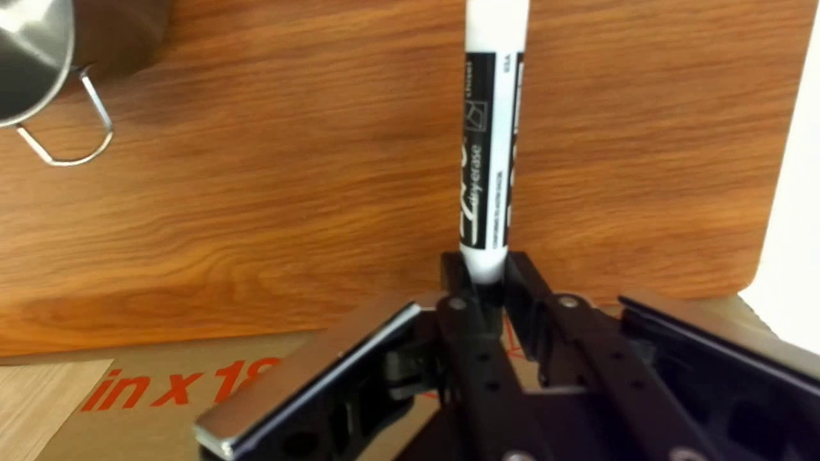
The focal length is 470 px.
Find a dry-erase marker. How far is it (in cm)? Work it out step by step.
Location: (492, 144)
Endpoints: (464, 141), (515, 142)
Apparent size = sqrt((515 - 464)^2 + (142 - 141)^2) = 51 px
Physical size: about 1.5 cm
Distance from the camera = focal length * physical size / apparent size = 470 * 1.5 / 51 = 13.8 cm
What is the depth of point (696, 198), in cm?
23.7
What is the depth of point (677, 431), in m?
0.08
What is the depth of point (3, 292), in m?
0.28
